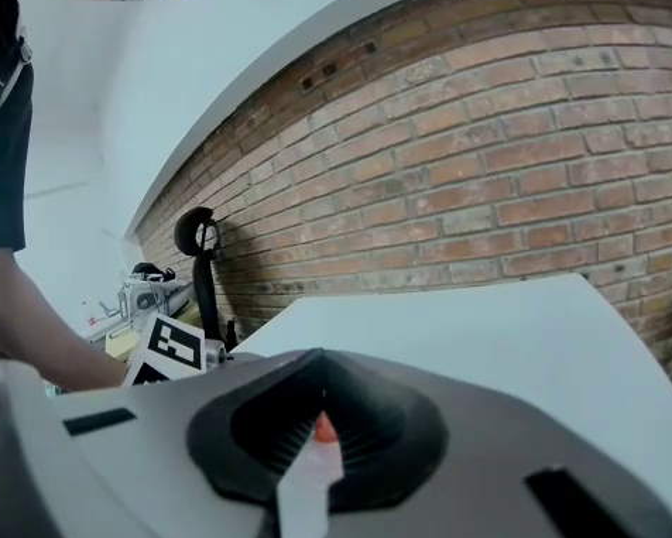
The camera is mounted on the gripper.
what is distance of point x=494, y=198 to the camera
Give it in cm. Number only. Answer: 36.8
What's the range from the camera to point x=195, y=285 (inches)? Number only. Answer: 20.8
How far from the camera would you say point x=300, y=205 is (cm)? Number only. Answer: 60.6
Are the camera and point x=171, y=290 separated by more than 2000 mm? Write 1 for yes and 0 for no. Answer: 0
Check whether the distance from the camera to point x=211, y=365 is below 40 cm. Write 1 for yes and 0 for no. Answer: 1
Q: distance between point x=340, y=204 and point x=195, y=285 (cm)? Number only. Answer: 45.4
